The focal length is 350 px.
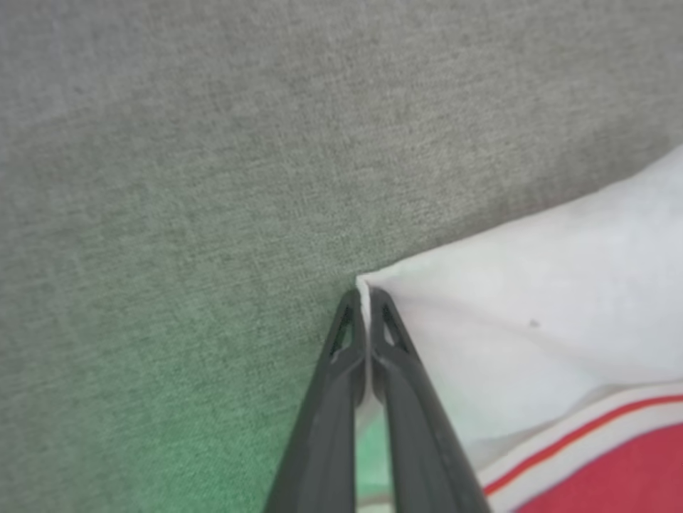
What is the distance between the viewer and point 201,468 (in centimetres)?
9.9

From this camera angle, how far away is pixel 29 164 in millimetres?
86

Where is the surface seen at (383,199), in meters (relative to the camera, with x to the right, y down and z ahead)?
(0.011, -0.016, 0.095)

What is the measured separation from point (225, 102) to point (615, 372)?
136 mm

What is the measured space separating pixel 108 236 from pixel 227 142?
0.04 m

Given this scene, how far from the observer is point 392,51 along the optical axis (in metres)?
0.09

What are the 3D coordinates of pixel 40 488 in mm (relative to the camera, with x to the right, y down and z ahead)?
(-82, 63, 95)

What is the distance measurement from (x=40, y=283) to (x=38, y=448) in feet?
0.15

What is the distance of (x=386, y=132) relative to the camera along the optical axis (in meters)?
0.09

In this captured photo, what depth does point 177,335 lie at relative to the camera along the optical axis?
0.09 meters

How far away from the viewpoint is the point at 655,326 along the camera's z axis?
96 mm

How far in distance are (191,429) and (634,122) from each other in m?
0.16

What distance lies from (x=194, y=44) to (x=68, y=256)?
0.06 meters

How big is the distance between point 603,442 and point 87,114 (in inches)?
6.73

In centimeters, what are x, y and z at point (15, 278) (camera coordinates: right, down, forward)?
(-8.2, 0.5, 8.9)

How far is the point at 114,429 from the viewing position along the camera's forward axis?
0.10 meters

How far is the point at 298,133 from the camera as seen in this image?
91 mm

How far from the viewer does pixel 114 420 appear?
0.311 ft
